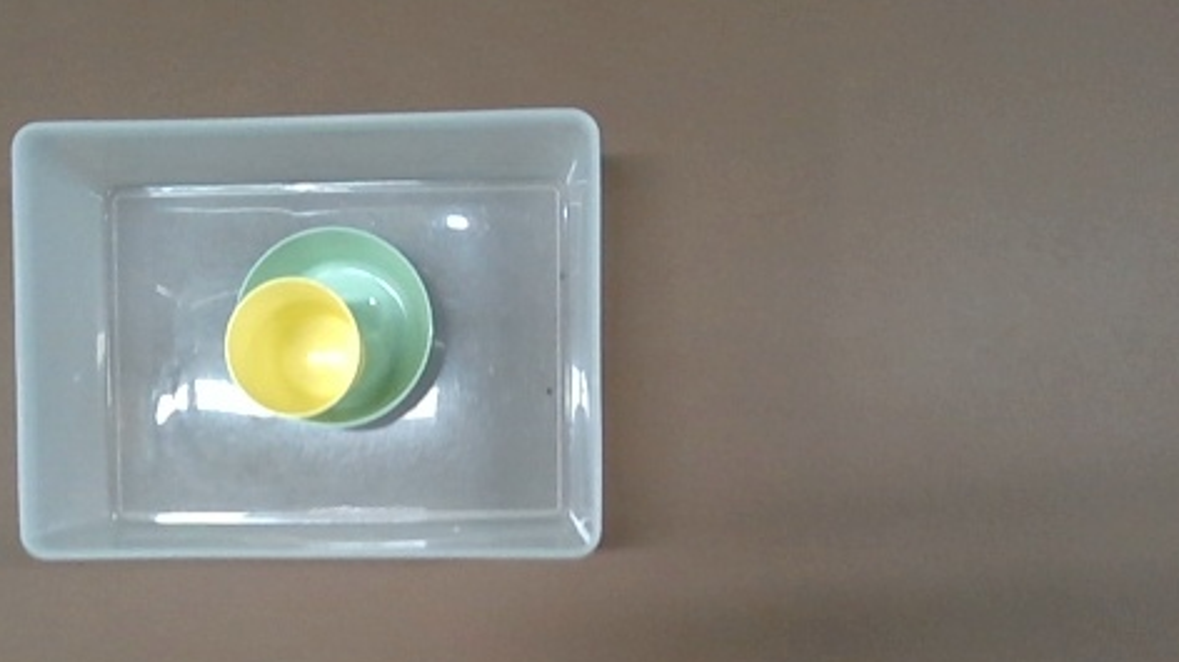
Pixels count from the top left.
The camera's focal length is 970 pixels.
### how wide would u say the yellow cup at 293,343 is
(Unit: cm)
Maybe 8 centimetres.

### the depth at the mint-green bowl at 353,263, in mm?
About 620 millimetres.

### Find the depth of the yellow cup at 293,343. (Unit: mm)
Maybe 564 millimetres.

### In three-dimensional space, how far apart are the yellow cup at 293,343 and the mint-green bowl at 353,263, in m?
Approximately 0.09 metres.

